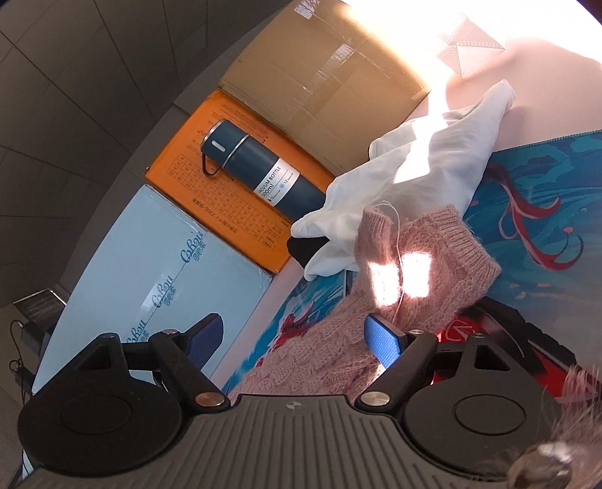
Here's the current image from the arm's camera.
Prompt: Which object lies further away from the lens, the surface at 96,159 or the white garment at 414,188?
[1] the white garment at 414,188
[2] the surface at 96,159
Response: 2

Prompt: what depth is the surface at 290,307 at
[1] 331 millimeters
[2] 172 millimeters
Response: 1

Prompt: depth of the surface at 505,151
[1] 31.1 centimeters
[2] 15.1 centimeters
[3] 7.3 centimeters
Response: 2

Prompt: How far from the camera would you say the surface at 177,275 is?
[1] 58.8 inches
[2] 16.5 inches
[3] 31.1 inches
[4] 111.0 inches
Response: 2

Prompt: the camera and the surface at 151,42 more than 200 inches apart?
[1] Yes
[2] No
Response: 2

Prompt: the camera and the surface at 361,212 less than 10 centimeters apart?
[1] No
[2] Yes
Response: 1

